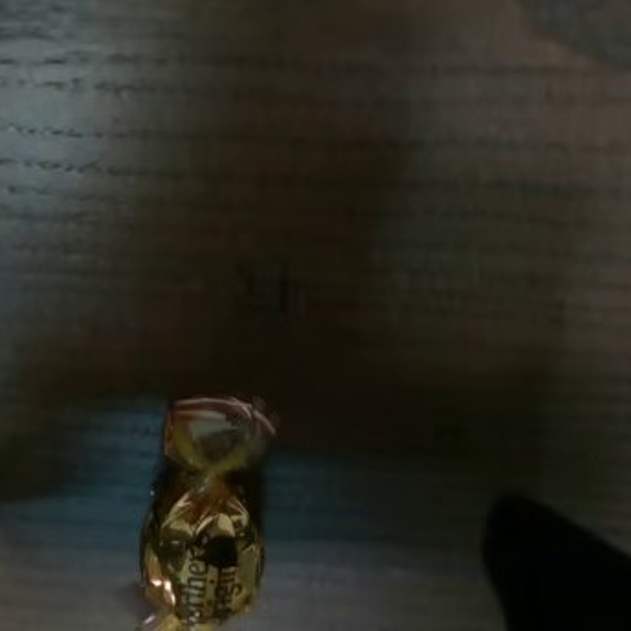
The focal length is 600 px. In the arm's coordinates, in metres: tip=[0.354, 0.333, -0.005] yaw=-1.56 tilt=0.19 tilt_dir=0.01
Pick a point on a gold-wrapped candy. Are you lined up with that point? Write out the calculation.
Gold-wrapped candy: at (210, 514)
Going straight down, the gripper lands at: (249, 484)
Error right in the image ≈ -0.006 m
Error up in the image ≈ 0.000 m
Image right, in the arm's axes = (cos(yaw), sin(yaw)) = (cos(-1.56), sin(-1.56)) = (0.011, -1.000)
Image up, in the arm's axes = (-sin(yaw), cos(yaw)) = (1.000, 0.011)
Move = error right × image right + error up × image up = -0.006 × (0.011, -1.000) + 0.000 × (1.000, 0.011) = (0.000, 0.006) m
Goal = tip + move = (0.354, 0.333) + (0.000, 0.006) = (0.354, 0.339) m
Length of the move = √(0.000² + 0.006²) = 0.006 m
Lined up (within 0.02 m)? 0.006 < 0.02, so yes
